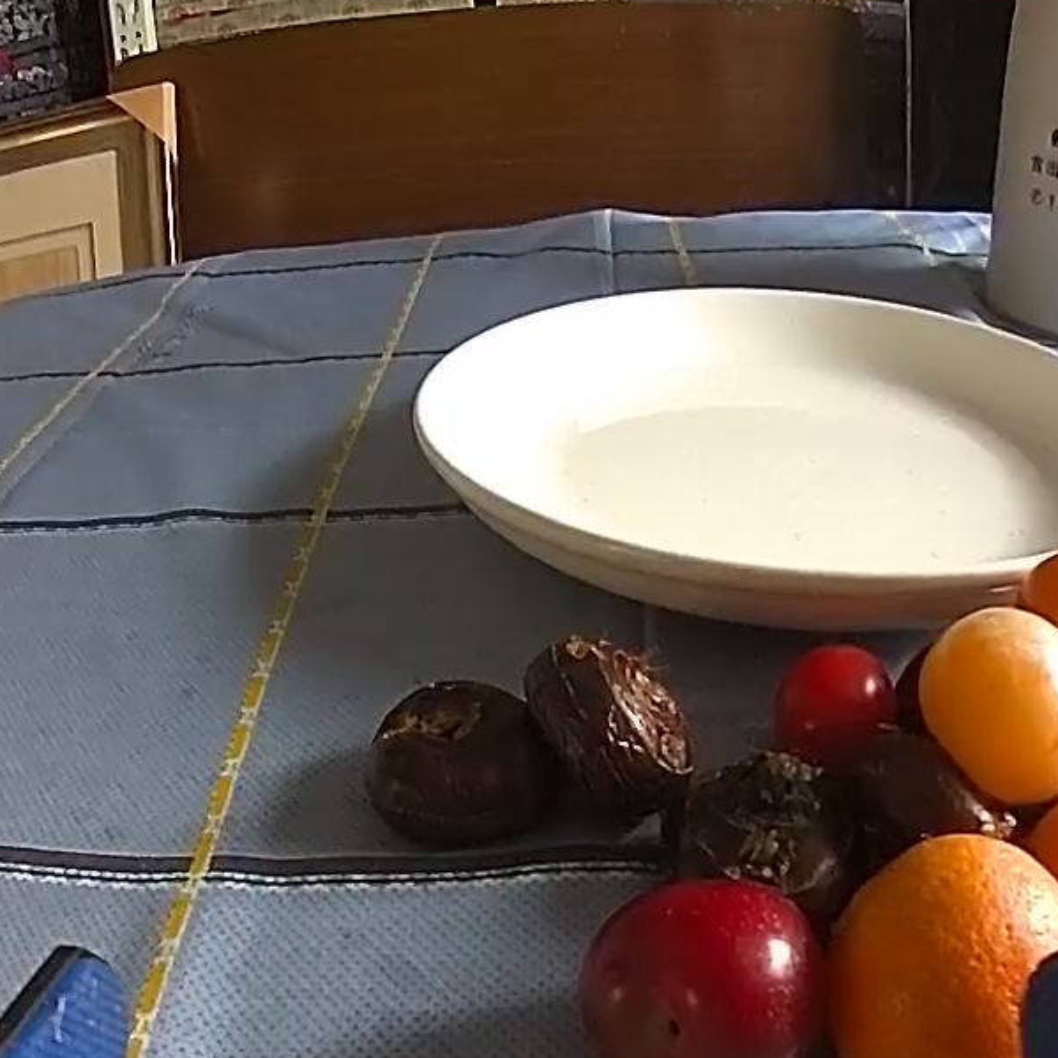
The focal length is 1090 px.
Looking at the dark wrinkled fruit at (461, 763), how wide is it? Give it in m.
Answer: 0.042
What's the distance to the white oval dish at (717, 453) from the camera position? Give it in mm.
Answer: 385
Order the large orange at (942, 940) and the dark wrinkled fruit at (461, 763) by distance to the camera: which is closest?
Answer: large orange
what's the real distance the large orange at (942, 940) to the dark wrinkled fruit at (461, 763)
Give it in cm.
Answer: 11.1
